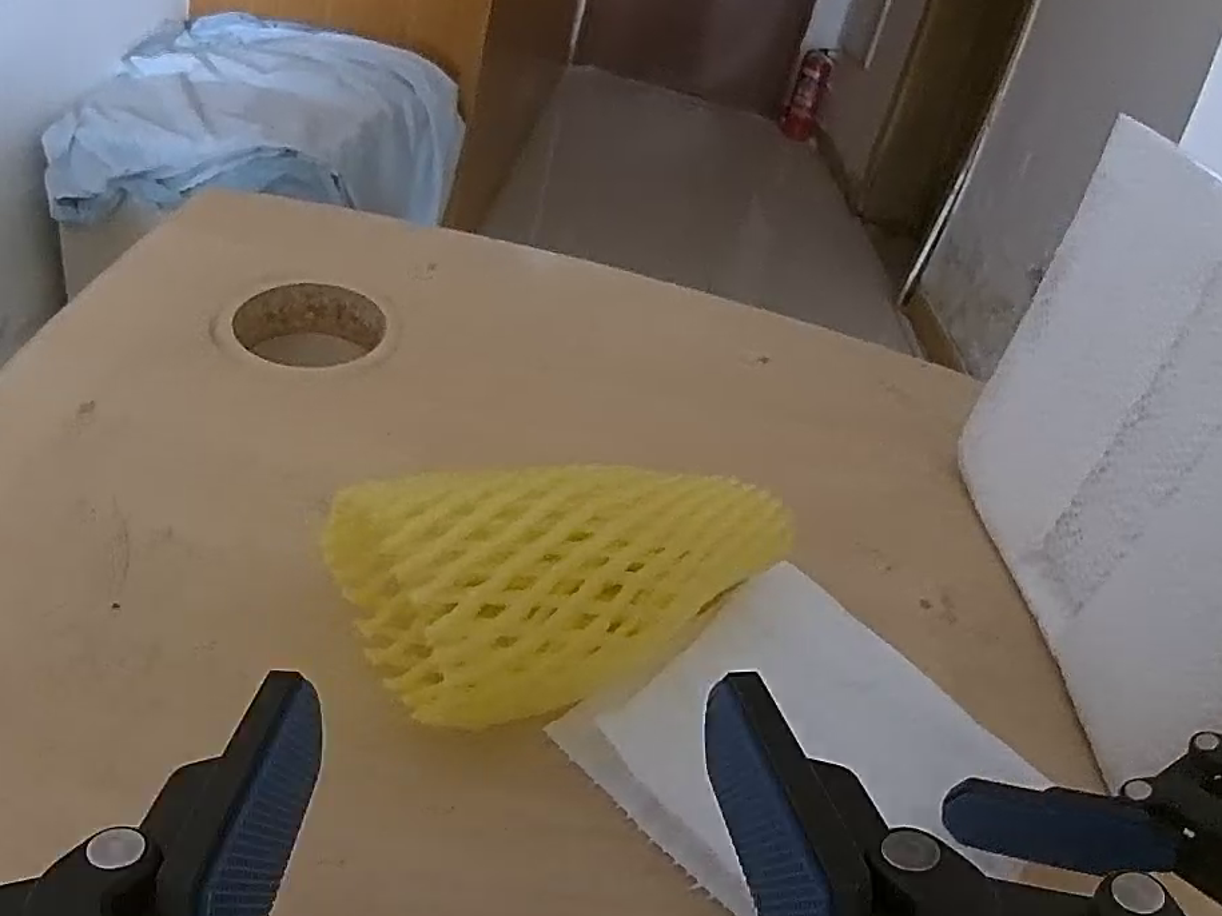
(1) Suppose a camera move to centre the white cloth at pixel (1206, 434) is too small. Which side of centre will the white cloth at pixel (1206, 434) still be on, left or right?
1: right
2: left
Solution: 1
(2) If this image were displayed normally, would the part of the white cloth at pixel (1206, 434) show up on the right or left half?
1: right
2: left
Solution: 1
